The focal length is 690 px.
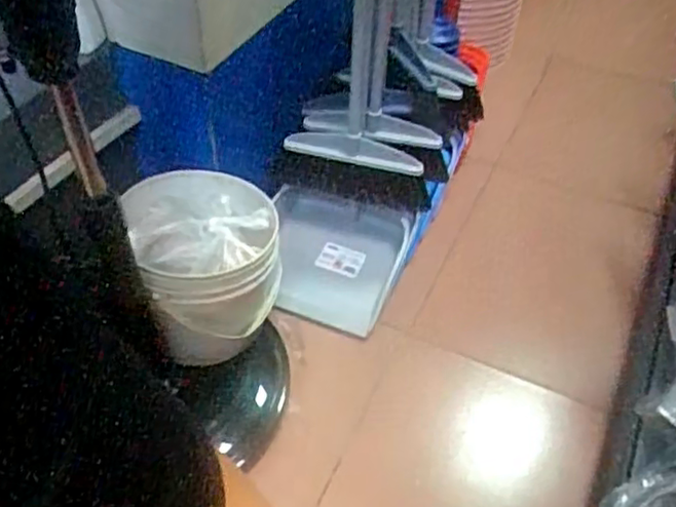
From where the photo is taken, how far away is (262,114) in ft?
3.736

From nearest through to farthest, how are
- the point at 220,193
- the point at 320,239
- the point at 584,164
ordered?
the point at 220,193 < the point at 320,239 < the point at 584,164

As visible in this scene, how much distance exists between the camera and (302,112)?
1.138 m

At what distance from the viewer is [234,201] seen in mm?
1040

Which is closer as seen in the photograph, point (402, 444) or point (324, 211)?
point (402, 444)

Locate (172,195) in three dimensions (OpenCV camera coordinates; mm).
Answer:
(-253, -88, 1046)

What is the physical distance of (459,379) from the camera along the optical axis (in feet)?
3.647

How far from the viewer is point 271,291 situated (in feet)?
3.385

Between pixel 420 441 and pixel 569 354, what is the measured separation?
1.002 ft

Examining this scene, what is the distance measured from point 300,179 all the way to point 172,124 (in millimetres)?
248

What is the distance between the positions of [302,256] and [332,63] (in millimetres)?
385

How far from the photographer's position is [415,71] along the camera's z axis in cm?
108.7

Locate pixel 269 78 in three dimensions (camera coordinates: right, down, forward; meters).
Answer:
(-0.107, -0.274, 1.074)

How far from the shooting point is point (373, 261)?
3.998 feet

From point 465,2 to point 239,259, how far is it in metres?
0.818

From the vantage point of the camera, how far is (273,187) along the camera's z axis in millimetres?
1236

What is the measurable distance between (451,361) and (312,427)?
0.252 m

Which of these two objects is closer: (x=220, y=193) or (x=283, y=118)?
(x=220, y=193)

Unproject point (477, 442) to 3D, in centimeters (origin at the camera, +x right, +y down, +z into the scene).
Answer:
(21.6, 29.4, 106.4)

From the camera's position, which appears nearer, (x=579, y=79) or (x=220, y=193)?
(x=220, y=193)

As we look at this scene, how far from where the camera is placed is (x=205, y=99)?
1137mm

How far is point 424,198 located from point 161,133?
0.486 metres

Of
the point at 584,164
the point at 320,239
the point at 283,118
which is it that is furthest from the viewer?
the point at 584,164
